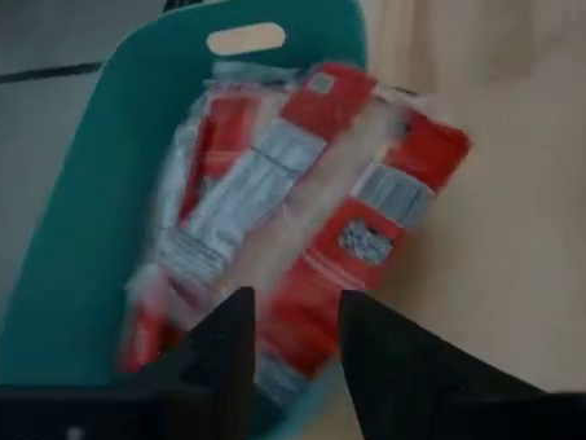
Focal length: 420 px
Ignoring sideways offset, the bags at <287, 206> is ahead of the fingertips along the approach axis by 11.7 centimetres.
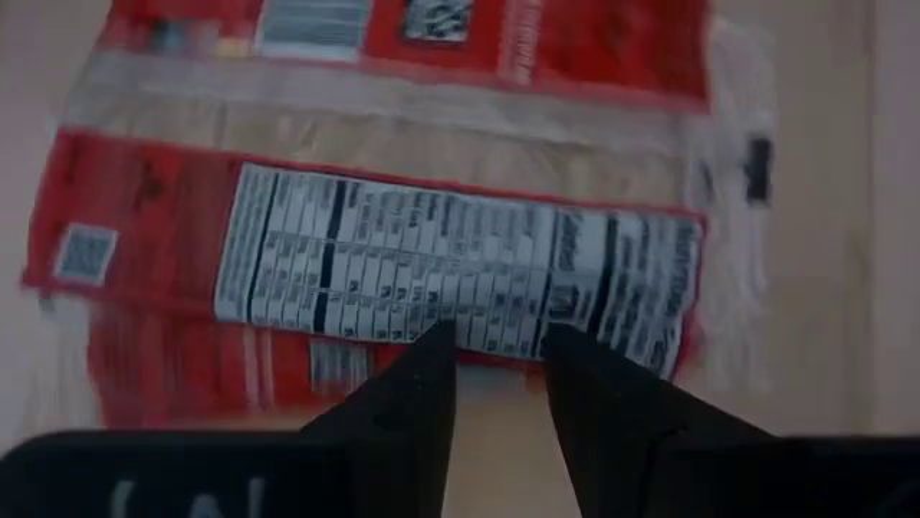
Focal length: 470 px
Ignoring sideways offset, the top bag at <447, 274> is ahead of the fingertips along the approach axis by 0.7 centimetres.
